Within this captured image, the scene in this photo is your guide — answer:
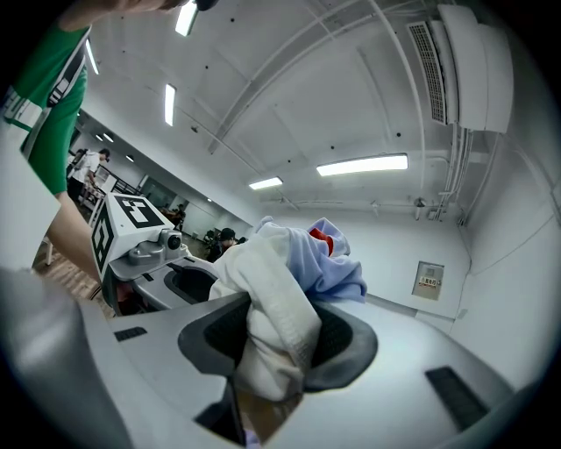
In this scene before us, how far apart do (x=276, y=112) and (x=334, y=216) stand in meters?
2.477

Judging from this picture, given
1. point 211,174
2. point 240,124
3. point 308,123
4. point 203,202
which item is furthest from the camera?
point 203,202

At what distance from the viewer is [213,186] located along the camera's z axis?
3954mm

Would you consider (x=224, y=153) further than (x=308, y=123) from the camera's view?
Yes

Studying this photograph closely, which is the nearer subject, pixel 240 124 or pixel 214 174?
pixel 240 124

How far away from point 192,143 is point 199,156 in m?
0.469

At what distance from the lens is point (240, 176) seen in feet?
14.420

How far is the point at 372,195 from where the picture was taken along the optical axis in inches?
86.33

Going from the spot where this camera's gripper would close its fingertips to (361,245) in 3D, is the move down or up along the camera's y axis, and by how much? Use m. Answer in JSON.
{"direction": "down", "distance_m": 0.285}

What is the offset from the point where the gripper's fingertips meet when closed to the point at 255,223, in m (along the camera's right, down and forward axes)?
(-0.926, -0.233, 4.978)

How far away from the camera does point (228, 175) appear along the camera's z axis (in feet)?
13.641

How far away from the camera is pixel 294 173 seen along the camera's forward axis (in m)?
2.915

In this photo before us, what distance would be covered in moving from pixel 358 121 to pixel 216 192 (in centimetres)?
415.6

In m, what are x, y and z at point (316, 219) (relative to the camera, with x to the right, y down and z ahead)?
(0.951, -0.213, 3.385)

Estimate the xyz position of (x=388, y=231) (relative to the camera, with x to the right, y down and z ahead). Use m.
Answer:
(2.047, 0.076, 2.077)

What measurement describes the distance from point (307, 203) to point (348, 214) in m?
1.105

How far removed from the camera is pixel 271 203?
4623 mm

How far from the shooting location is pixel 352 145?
1.757 m

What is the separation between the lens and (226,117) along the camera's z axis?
219.5 cm

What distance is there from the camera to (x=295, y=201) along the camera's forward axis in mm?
3734

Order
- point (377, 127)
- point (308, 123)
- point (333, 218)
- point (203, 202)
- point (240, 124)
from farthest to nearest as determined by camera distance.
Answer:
point (203, 202)
point (333, 218)
point (240, 124)
point (308, 123)
point (377, 127)

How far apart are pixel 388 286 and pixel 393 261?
42.7 cm

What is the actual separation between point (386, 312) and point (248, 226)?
4.967 m

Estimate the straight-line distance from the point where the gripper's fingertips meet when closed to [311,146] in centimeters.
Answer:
266.5

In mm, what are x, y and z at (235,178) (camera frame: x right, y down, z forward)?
(-1529, -1710, 4307)

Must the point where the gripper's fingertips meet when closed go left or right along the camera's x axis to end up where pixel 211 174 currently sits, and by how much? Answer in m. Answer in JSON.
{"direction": "left", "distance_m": 2.176}

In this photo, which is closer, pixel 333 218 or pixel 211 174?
pixel 333 218
